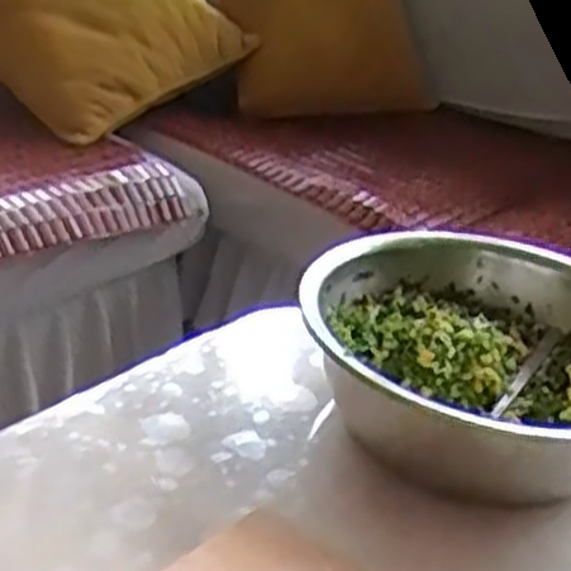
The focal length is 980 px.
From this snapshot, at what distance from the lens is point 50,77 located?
1.381 meters

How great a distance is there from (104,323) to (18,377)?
134 mm

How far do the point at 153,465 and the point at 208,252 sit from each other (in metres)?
0.775

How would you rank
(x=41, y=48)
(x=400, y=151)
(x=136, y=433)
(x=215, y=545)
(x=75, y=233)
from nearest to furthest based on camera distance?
(x=215, y=545) < (x=136, y=433) < (x=75, y=233) < (x=41, y=48) < (x=400, y=151)

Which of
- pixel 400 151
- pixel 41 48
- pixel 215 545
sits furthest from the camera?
pixel 400 151

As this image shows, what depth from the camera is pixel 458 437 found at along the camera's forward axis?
59.8 cm

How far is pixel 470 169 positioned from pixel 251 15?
411 mm

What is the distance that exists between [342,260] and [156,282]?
0.605m

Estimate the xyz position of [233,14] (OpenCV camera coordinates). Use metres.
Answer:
(-0.079, -0.410, 1.509)

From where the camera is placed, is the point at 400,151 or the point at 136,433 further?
the point at 400,151

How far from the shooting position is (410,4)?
1677 millimetres

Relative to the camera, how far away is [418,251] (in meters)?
0.788

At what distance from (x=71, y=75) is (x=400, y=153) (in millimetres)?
501

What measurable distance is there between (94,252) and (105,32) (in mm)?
386

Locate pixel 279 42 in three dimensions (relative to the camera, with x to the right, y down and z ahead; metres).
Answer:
(-0.010, -0.376, 1.542)

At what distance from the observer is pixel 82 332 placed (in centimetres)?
126.4

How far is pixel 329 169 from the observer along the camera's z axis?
4.513 ft

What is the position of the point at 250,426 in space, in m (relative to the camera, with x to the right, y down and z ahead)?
(-0.026, 0.101, 0.698)

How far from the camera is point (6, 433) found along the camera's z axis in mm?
648

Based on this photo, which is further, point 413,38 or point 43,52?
point 413,38

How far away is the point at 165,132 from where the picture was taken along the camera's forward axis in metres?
1.446

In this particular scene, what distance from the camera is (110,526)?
0.585m

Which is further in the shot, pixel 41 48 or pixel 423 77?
pixel 423 77
